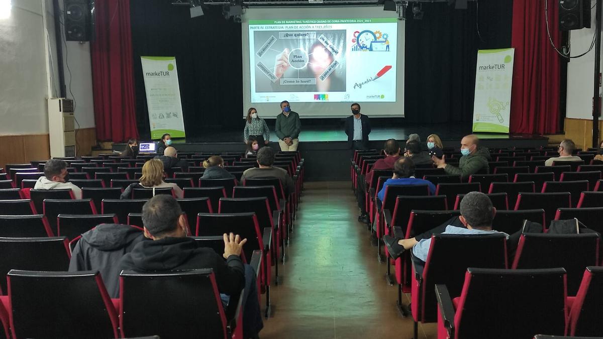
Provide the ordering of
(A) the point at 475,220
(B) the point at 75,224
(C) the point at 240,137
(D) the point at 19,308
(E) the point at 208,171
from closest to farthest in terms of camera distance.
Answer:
(D) the point at 19,308 < (A) the point at 475,220 < (B) the point at 75,224 < (E) the point at 208,171 < (C) the point at 240,137

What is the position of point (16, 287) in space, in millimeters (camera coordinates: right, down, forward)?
(-1144, 475, 2141)

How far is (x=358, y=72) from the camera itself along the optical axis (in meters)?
13.9

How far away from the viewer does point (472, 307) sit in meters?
2.17

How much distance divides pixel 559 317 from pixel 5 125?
406 inches

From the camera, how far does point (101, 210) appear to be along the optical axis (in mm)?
4809

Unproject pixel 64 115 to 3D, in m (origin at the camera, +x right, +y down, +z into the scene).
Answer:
(-4.98, -1.14, 11.20)

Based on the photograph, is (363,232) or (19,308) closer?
(19,308)

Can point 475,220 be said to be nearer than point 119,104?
Yes

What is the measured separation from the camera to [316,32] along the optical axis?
45.7 feet

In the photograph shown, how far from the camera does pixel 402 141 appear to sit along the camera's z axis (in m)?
11.5

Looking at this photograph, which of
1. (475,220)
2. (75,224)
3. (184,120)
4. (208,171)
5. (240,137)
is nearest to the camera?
(475,220)

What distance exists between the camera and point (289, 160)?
27.2 ft

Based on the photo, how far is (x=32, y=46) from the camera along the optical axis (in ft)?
35.2

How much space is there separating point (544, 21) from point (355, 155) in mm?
6482

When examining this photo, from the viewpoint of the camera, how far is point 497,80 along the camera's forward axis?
12.7 m

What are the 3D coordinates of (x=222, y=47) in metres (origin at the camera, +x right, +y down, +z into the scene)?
(-2.32, -3.56, 15.60)

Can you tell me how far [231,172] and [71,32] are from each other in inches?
269

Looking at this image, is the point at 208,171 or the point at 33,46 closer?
the point at 208,171

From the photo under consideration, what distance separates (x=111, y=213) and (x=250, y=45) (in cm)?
1060

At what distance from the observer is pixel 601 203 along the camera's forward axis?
13.8 feet

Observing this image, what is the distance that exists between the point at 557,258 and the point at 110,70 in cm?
1260

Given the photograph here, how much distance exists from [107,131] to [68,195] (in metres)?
9.29
